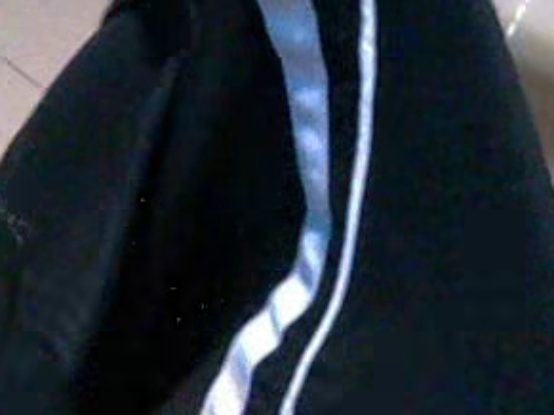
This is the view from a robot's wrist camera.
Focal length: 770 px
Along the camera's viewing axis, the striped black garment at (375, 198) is 3.8 inches out.
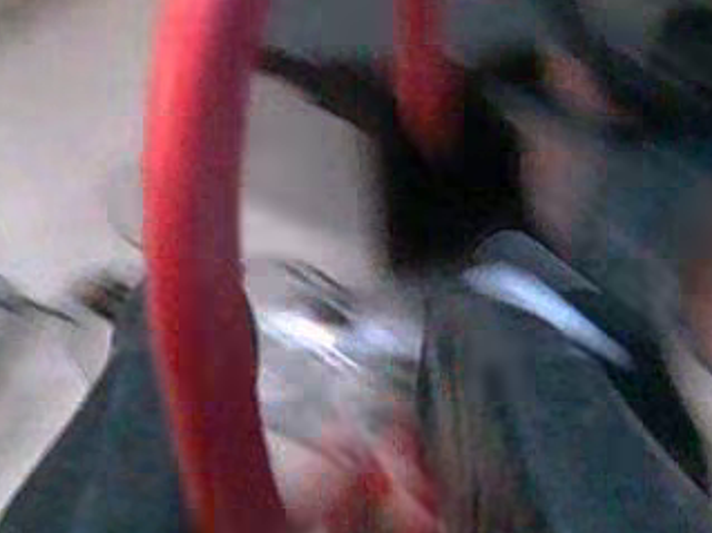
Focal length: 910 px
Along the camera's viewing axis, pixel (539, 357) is 3.1 inches out.
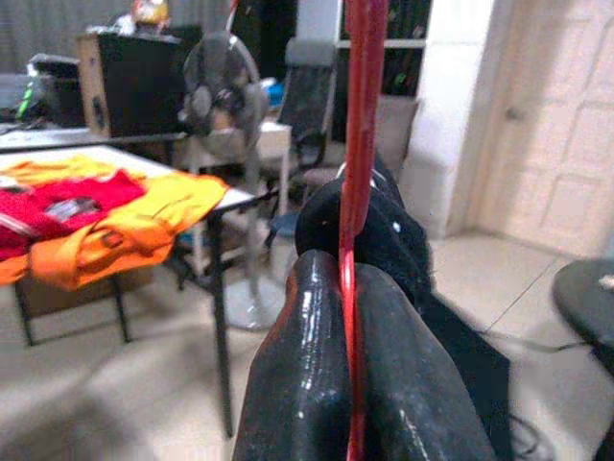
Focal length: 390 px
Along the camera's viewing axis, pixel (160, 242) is 25.4 inches out.
